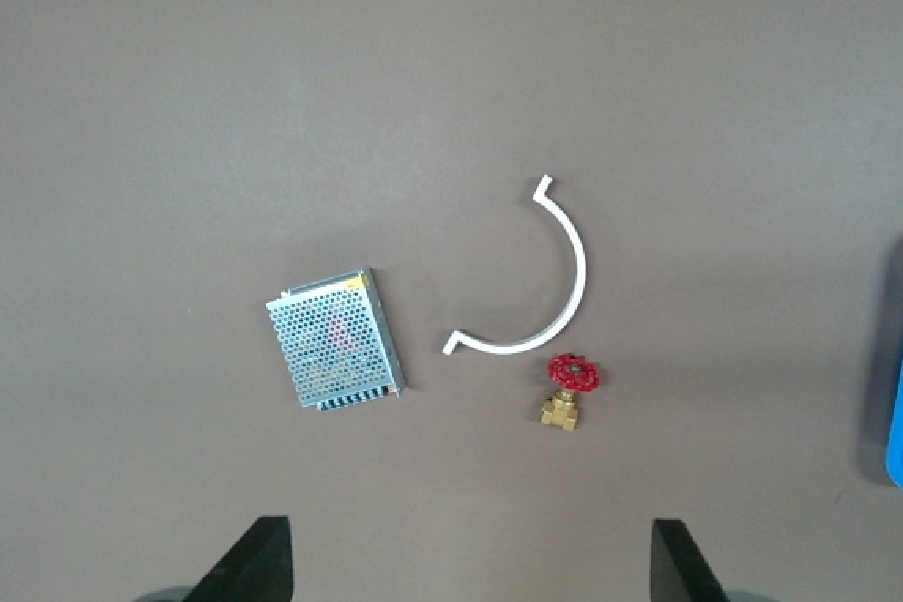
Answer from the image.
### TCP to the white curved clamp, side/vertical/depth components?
38 mm left, 8 mm up and 439 mm forward.

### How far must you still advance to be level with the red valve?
428 mm.

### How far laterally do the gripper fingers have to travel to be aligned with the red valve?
71 mm right.

